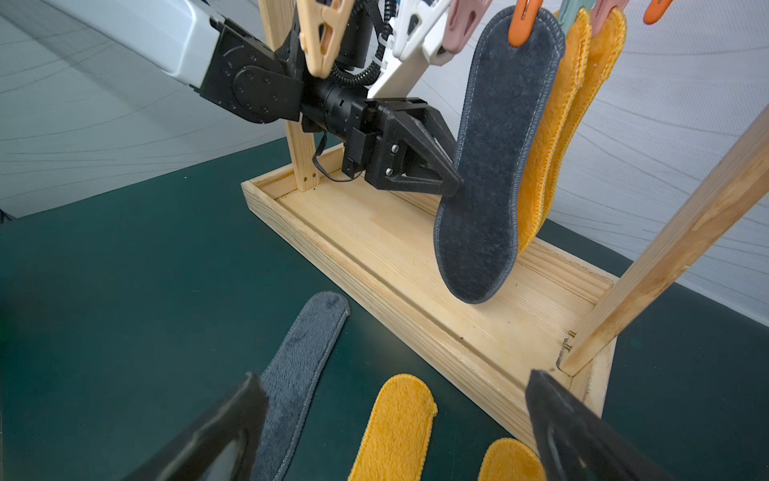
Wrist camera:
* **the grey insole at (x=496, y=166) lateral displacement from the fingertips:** 77 mm right
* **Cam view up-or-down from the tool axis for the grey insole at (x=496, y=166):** up
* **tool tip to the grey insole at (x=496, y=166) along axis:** 146 mm
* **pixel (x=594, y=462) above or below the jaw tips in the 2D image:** below
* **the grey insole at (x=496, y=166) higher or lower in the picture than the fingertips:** higher
